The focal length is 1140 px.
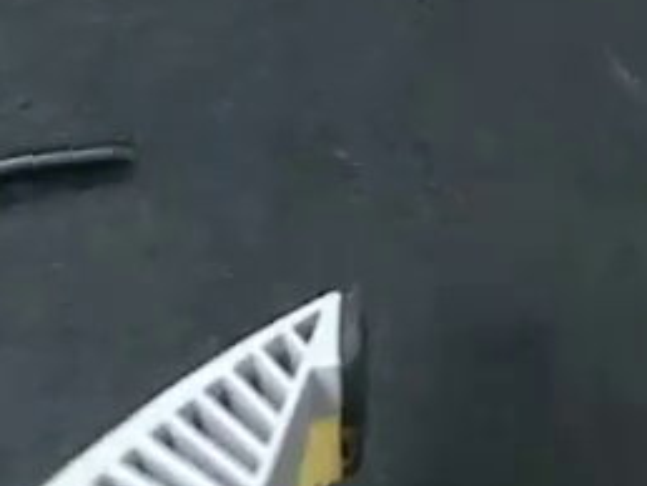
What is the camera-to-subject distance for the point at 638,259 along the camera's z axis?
0.592 feet

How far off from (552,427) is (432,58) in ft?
0.221

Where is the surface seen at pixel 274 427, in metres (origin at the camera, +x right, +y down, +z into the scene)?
(-0.004, 0.017, 0.109)

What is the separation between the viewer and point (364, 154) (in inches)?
7.47

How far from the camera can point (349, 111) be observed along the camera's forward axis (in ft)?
0.634

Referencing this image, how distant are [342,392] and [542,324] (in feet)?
0.217

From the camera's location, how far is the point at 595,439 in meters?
0.169

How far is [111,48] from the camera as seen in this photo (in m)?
0.199

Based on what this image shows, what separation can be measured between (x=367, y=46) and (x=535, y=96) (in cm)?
3.1

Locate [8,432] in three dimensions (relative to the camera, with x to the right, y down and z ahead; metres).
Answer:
(-0.045, 0.027, 0.172)

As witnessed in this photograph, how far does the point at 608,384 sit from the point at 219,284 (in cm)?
6.2

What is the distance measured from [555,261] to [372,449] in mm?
42

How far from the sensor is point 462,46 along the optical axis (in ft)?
0.651

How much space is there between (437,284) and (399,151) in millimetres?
25

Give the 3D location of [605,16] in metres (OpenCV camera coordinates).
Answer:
(0.051, -0.041, 0.200)

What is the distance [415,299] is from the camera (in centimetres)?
17.9

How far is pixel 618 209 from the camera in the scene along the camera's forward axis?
0.184 meters

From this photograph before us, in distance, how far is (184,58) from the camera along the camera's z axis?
0.650ft
